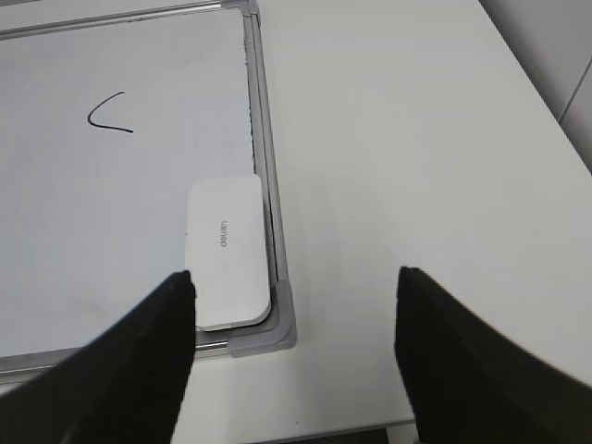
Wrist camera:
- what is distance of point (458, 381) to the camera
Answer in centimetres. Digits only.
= 8.3
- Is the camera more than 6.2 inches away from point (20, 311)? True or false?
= True
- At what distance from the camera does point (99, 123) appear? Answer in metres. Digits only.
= 0.468
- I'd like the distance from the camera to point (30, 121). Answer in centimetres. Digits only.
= 47.9
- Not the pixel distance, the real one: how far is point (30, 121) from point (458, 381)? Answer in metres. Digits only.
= 0.516
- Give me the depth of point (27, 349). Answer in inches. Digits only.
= 13.1
